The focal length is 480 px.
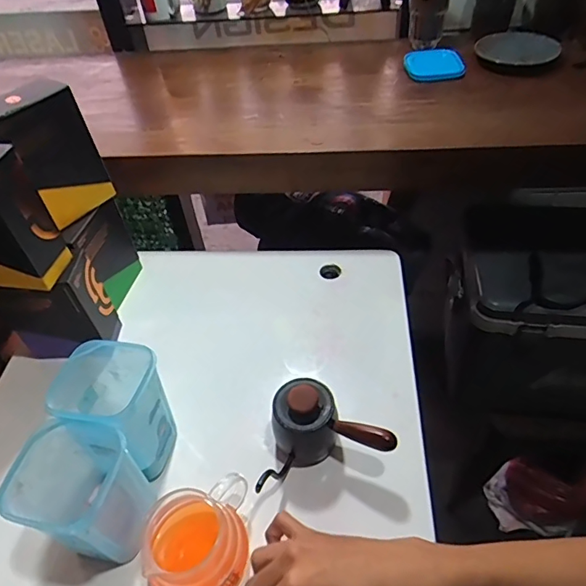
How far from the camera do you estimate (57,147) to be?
584 millimetres

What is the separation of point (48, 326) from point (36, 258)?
0.448ft

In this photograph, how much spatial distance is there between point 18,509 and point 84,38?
1.03 metres

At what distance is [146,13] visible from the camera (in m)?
0.96

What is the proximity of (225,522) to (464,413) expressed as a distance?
2.591ft

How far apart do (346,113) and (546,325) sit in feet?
1.61

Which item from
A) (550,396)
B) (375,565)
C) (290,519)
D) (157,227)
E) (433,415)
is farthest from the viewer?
(157,227)

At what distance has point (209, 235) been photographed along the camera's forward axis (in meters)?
2.06

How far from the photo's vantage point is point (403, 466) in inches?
21.48

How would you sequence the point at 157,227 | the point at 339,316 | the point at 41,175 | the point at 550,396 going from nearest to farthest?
the point at 41,175
the point at 339,316
the point at 550,396
the point at 157,227

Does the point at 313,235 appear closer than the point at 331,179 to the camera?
No

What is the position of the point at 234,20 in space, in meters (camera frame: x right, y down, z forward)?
(-0.124, -0.574, 1.000)

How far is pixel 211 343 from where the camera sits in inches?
27.94

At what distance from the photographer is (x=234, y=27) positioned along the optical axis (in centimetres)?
103.0

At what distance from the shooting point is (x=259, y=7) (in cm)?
96.1

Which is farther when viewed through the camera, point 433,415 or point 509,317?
point 433,415

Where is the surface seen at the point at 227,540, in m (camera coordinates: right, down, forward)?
(-0.065, 0.245, 0.470)

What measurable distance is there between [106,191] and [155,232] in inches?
26.88

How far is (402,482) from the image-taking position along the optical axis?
0.54 meters

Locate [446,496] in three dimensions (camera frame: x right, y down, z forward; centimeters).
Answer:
(40.3, 53.6, 125.0)

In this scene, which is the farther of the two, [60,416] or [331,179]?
[331,179]

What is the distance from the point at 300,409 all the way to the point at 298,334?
0.610ft

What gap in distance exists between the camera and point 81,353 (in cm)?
51.2
